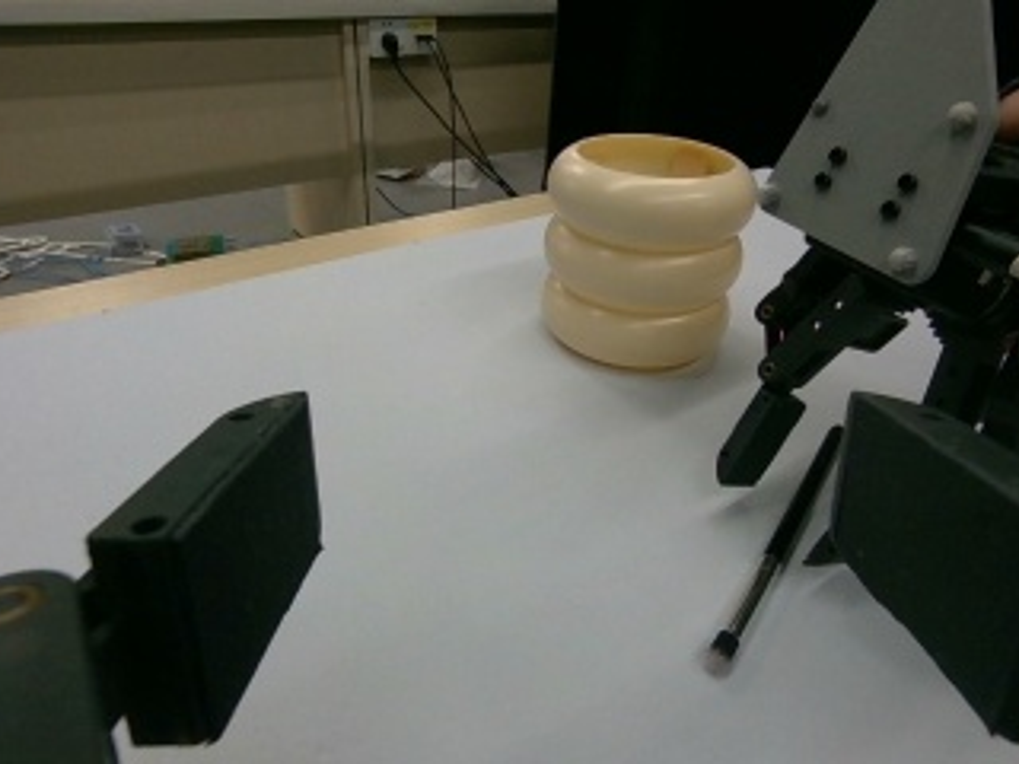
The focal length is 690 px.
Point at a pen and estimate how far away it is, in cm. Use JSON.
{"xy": [781, 542], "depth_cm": 25.3}
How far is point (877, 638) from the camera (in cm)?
22.7
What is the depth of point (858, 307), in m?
0.23
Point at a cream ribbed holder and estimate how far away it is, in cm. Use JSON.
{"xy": [651, 192], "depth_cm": 30.3}
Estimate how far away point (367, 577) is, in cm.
23.6
